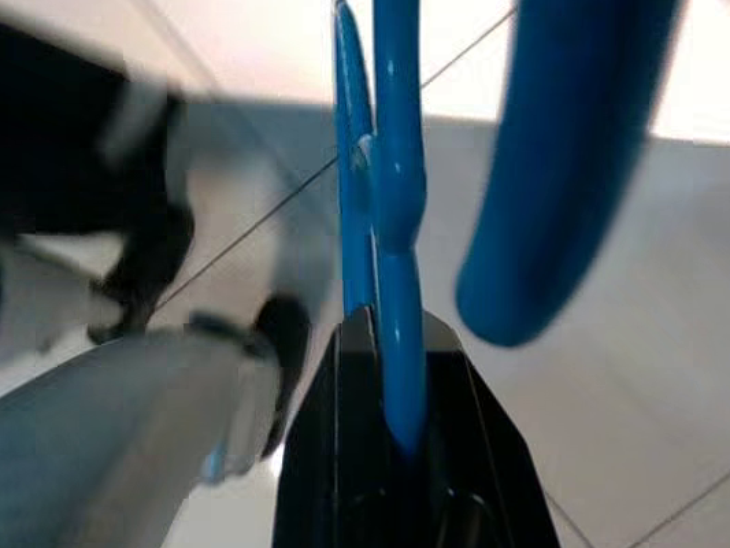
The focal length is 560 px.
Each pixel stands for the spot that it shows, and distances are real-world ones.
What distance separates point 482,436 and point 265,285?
0.620 metres

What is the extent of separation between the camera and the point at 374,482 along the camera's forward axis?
0.064m

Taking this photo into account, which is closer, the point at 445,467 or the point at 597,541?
the point at 445,467

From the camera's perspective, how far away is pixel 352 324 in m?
0.085

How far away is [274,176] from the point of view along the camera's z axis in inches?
26.25

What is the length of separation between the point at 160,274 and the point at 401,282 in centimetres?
59.5

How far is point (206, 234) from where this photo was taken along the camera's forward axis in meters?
0.677

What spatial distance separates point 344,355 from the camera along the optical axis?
0.080m

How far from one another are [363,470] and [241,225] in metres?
0.631

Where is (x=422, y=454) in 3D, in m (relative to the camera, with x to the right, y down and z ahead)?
(0.007, 0.022, 0.071)

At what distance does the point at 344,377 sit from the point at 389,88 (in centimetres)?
3.8

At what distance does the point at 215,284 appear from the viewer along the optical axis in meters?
0.679

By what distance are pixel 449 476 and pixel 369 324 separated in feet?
0.087

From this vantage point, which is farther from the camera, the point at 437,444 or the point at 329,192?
the point at 329,192

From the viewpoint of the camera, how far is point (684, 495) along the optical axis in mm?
660

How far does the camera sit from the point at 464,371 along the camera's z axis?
77 millimetres

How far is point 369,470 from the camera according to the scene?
0.065 meters

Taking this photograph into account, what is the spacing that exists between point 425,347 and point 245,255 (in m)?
0.616

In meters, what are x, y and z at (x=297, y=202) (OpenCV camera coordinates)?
(-0.082, -0.088, 0.669)

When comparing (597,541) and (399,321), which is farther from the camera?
(597,541)

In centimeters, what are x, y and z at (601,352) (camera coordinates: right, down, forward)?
(26.4, 8.7, 63.5)
